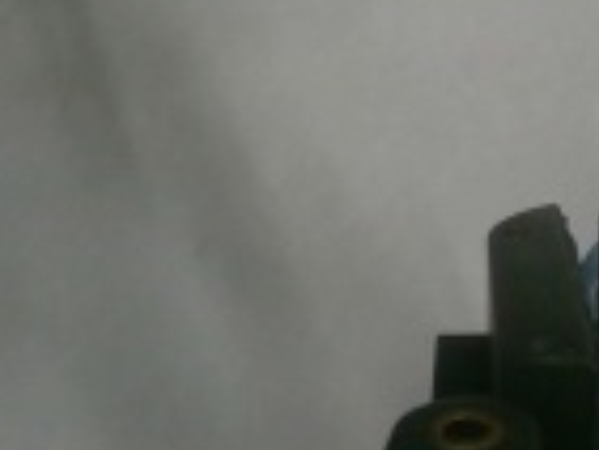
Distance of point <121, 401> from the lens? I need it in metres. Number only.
0.167

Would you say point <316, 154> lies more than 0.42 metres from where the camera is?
No.

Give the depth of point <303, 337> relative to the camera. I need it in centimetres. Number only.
16.3

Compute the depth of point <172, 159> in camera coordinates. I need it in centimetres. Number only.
18.4

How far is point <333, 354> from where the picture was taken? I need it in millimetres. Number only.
160

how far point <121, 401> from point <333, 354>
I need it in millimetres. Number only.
37

